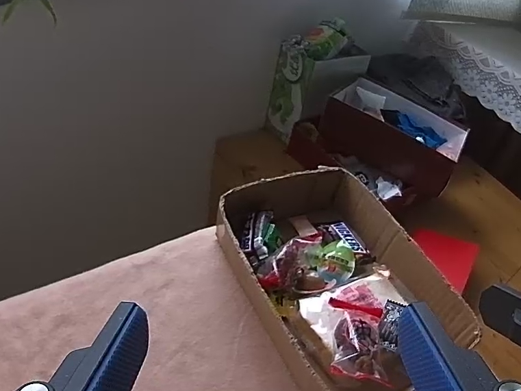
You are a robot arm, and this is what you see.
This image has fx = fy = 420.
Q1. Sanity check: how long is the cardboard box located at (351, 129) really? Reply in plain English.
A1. Based on the photo, the length of the cardboard box located at (351, 129) is estimated at 30.1 centimetres.

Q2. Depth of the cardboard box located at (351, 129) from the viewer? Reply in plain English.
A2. The cardboard box located at (351, 129) has a depth from the camera of 89.0 centimetres.

